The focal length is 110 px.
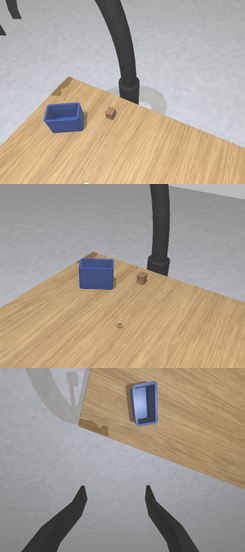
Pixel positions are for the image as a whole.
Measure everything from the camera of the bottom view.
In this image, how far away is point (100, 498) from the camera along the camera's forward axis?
1.62m

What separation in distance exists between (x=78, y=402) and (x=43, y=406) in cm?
33.1

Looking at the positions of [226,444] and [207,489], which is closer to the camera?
[226,444]

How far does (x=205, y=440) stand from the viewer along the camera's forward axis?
48.4 cm

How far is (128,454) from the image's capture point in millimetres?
1296

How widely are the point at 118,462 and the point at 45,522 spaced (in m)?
1.65

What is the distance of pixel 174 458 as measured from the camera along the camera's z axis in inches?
20.56

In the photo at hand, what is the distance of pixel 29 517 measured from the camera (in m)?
1.77

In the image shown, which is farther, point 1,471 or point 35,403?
point 1,471

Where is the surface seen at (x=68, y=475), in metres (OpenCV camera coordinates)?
(-0.673, 0.194, 1.413)

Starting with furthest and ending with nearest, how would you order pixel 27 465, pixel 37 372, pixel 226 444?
pixel 27 465, pixel 37 372, pixel 226 444

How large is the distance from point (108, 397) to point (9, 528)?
108.56 inches

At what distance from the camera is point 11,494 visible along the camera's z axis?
60.59 inches

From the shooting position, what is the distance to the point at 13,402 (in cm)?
101.2

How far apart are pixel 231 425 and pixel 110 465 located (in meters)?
1.09

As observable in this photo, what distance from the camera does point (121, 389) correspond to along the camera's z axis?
38.6 cm

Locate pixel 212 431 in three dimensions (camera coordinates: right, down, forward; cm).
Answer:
(37.2, -11.6, 46.7)

